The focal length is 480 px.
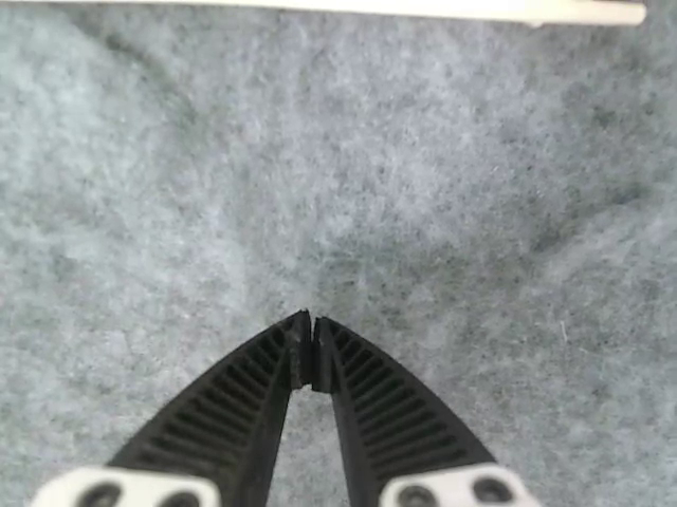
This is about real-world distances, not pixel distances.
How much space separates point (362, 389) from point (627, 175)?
8.8 cm

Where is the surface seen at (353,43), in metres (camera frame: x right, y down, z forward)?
(0.001, -0.049, 0.111)

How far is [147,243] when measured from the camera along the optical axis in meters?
0.119

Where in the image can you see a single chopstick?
(319, 4)

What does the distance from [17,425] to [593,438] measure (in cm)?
16.5

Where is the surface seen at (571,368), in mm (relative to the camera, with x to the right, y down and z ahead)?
(63, 32, 136)

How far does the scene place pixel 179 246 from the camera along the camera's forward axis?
0.392 ft

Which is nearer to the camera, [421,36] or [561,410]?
[421,36]

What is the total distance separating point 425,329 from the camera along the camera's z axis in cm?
13.0

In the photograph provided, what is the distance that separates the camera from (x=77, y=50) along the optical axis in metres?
0.107

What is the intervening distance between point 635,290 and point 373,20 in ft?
0.325

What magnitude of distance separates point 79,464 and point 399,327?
0.321 ft

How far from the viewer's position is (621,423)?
0.142 meters

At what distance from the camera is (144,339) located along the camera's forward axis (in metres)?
0.125

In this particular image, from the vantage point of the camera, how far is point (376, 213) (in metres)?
0.122

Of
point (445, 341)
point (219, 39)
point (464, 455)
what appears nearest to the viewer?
point (464, 455)

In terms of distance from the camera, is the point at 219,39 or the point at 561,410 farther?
the point at 561,410

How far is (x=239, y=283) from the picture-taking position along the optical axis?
0.404 feet
